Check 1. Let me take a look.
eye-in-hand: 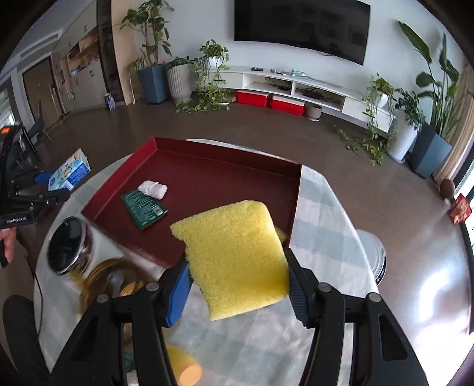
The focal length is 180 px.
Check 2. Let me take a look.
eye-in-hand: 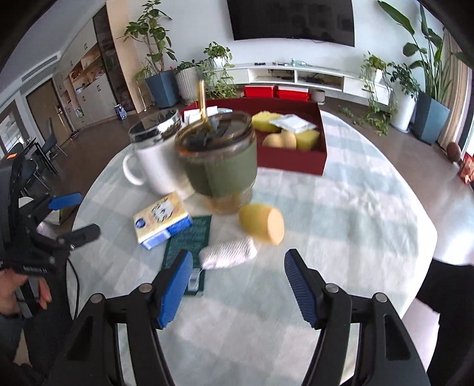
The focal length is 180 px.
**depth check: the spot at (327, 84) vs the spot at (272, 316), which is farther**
The spot at (327, 84).

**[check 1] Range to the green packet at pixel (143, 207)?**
288 mm.

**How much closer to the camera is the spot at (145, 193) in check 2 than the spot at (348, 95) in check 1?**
847 mm.

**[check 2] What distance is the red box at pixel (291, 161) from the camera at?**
255 mm.

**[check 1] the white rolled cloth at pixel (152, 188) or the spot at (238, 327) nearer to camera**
The spot at (238, 327).

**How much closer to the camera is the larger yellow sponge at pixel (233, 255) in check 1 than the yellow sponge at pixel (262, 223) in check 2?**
81 mm.

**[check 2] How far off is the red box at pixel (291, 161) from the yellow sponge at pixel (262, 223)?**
125 mm.

